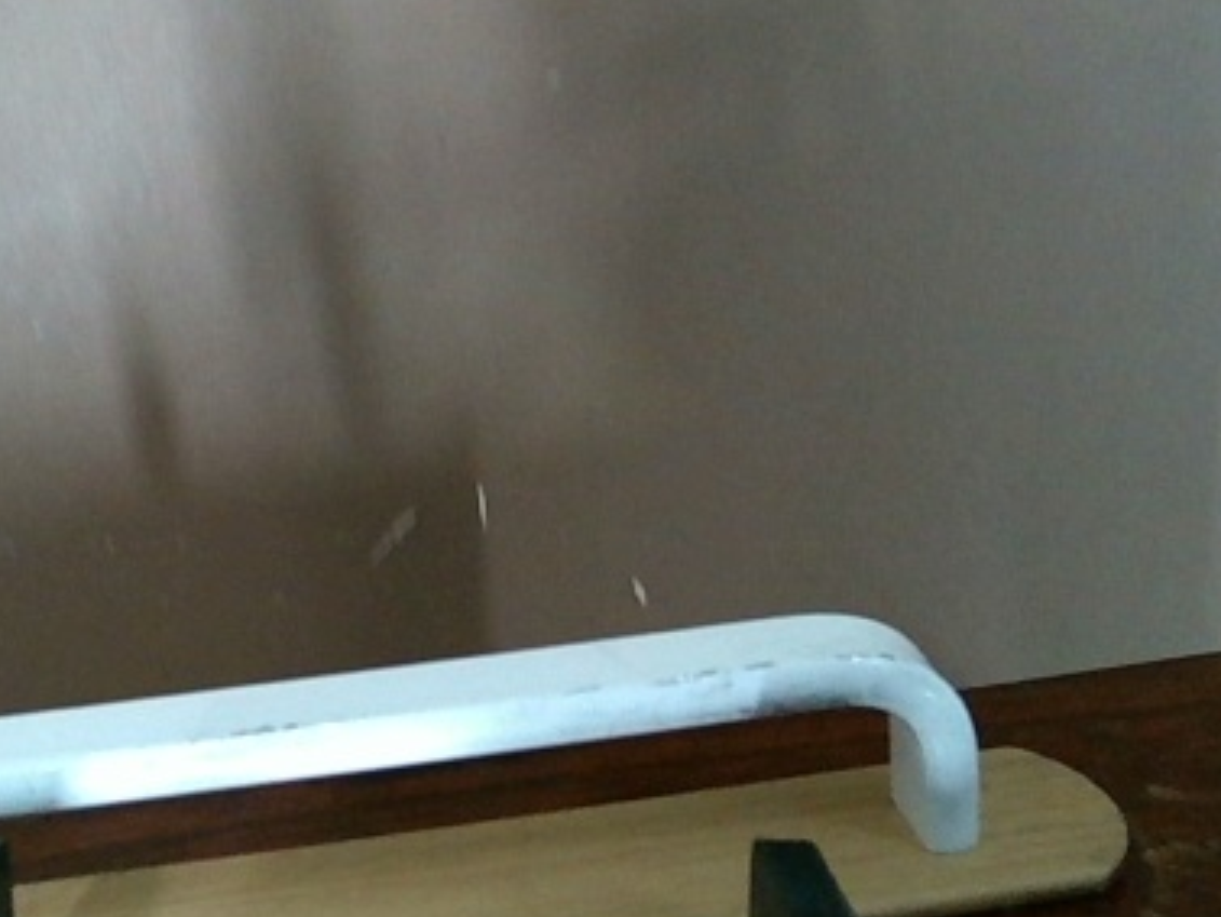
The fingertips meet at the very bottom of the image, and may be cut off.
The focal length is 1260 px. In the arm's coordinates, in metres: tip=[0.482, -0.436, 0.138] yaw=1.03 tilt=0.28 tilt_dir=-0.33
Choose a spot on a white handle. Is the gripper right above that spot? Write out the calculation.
White handle: at (325, 746)
Spot straight below the gripper: (382, 448)
Offset right in the picture ≈ -0.007 m
Offset up in the picture ≈ 0.008 m (as if seen from straight overhead; perspective puts the point's pixel below the landing spot)
Picture right, in the arm's axes = (cos(yaw), sin(yaw)) = (cos(1.03), sin(1.03)) = (0.515, 0.857)
Picture up, in the arm's axes = (-sin(yaw), cos(yaw)) = (-0.857, 0.515)
Move = offset right × picture right + offset up × picture up = -0.007 × (0.515, 0.857) + 0.008 × (-0.857, 0.515) = (-0.010, -0.002) m
New position = tip + move = (0.482, -0.436) + (-0.010, -0.002) = (0.472, -0.438) m
Distance to move = √((-0.010)² + (-0.002)²) = 0.010 m
Lined up (within 0.02 m)? 0.010 < 0.02, so yes
